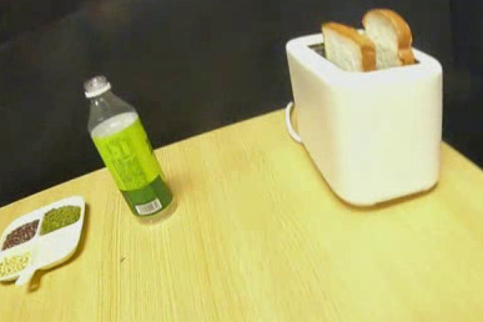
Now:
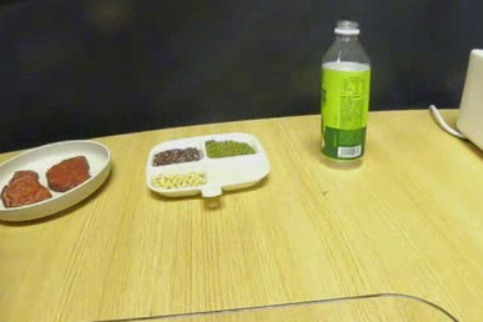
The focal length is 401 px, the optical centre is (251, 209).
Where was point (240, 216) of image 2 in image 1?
[48, 297]
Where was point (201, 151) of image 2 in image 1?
[39, 225]
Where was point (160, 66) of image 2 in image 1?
[9, 138]
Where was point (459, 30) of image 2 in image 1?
[303, 10]
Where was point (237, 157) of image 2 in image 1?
[62, 229]
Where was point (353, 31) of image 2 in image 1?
[103, 90]
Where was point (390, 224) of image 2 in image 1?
[163, 294]
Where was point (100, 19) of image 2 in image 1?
out of view
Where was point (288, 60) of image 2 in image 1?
hidden
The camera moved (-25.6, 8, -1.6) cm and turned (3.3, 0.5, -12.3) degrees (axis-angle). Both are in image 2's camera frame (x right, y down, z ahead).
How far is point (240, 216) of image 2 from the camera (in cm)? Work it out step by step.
In image 1: (48, 297)
Lens distortion: too large to triangulate
Estimated depth ≈ 43.2 cm
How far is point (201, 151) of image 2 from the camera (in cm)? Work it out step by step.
In image 1: (39, 225)
Lens distortion: too large to triangulate
Estimated depth ≈ 55.7 cm
